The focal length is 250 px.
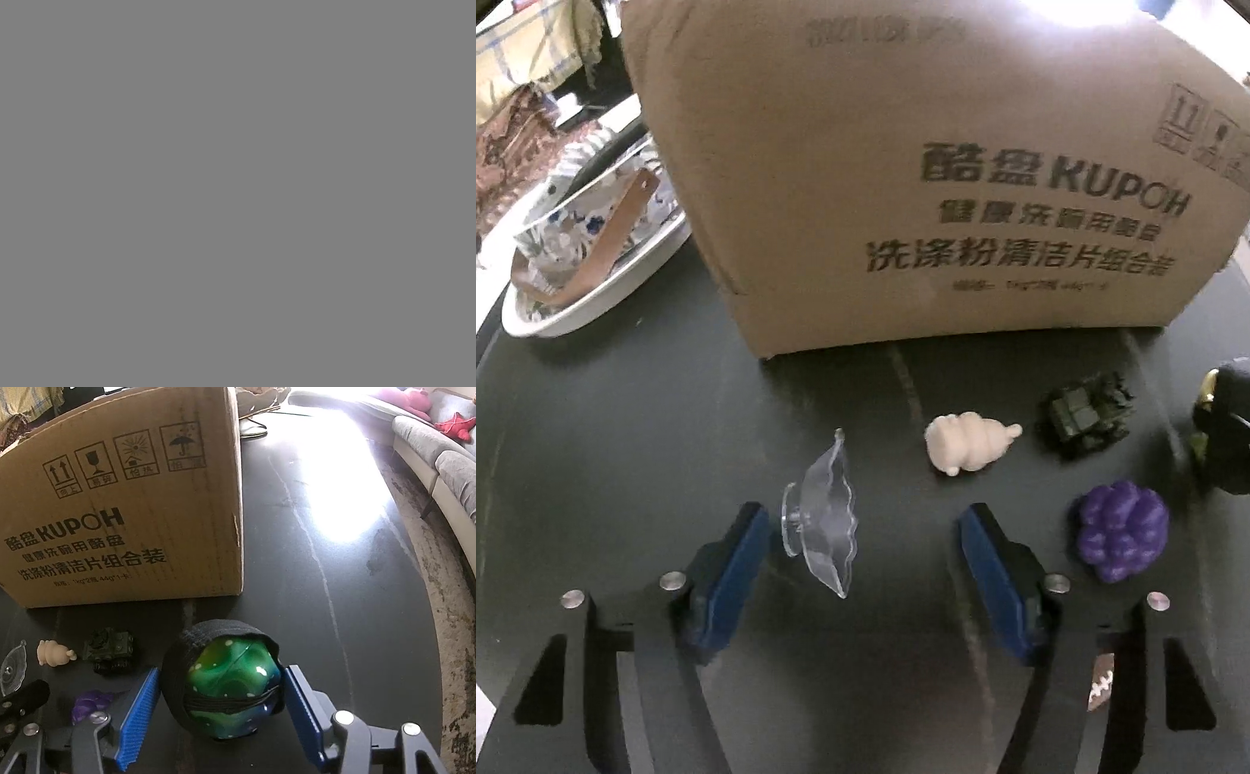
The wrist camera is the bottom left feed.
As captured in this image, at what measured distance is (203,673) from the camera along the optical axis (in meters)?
0.094

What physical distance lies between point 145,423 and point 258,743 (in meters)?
0.176

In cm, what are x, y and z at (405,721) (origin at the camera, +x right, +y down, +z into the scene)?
(12.0, 9.3, 11.9)

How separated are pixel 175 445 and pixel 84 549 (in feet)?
0.301

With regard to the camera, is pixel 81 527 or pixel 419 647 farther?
pixel 419 647

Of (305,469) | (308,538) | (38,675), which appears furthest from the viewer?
(305,469)

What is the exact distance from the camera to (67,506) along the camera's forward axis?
0.108 metres

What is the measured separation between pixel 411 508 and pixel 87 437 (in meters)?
1.381

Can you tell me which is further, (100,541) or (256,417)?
(256,417)

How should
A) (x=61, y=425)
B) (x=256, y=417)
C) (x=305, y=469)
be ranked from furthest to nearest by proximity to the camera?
(x=256, y=417), (x=305, y=469), (x=61, y=425)

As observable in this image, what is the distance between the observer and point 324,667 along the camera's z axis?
0.497 ft

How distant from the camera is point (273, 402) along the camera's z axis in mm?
414

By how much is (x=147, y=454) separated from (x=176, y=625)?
12.3 cm

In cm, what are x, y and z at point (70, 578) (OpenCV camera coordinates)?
(-13.0, -0.4, 15.8)

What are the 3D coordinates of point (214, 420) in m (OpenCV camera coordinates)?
(-0.009, -0.068, 0.087)

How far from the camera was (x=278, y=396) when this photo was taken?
0.409m

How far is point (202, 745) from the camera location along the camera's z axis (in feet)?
0.398

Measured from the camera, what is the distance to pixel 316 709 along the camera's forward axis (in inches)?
3.03

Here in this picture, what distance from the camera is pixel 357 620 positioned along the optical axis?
0.570 ft

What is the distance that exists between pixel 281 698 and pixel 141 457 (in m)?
0.130

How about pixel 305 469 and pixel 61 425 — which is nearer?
pixel 61 425

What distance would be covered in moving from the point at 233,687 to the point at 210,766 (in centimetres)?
6.8

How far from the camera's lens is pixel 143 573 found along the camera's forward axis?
0.160m
